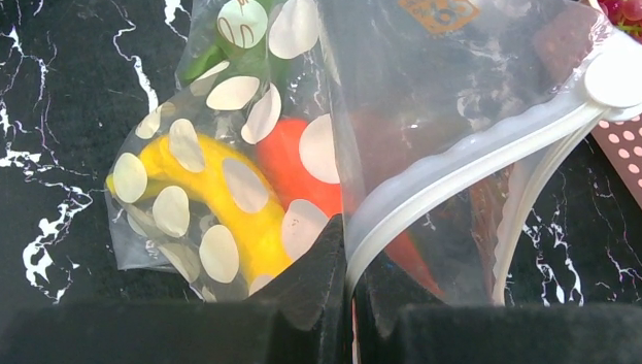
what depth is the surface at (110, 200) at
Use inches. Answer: It's roughly 11.9 inches from the lens.
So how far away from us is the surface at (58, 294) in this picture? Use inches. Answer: The depth is 11.7 inches.
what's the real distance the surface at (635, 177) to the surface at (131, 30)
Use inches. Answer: Roughly 15.7 inches in a straight line.
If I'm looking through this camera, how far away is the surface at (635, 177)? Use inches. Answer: 13.3 inches, roughly.
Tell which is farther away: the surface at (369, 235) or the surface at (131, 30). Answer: The surface at (131, 30) is further.
